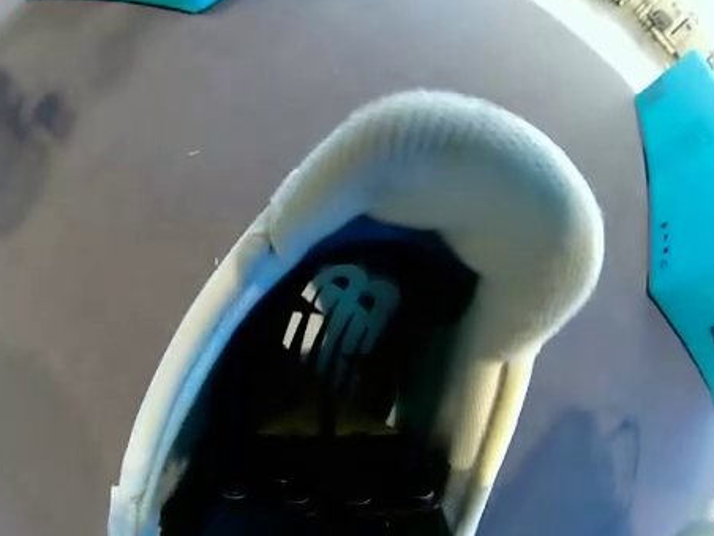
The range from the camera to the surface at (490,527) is 5.3 in.
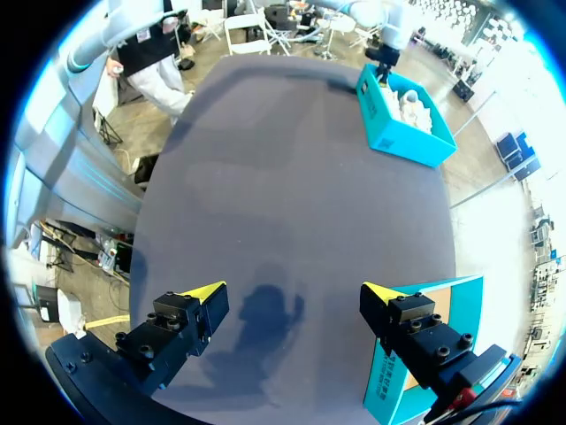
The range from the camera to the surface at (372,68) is 20.2 in.
